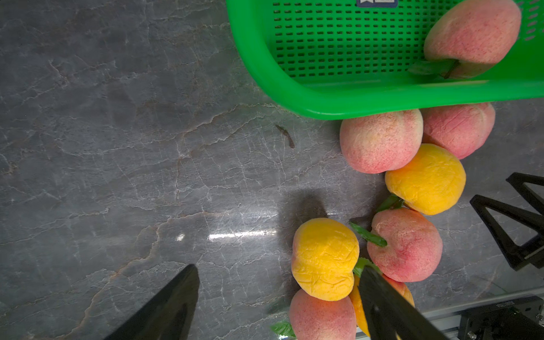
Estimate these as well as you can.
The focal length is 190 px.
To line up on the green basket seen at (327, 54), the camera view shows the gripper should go up.
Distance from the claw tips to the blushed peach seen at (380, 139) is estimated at 0.147 meters.
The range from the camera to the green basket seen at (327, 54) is 0.214 meters.
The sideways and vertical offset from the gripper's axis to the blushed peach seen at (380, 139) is 0.097 meters to the right and 0.031 meters up.
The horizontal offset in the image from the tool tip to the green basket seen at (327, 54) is 0.059 meters to the right.
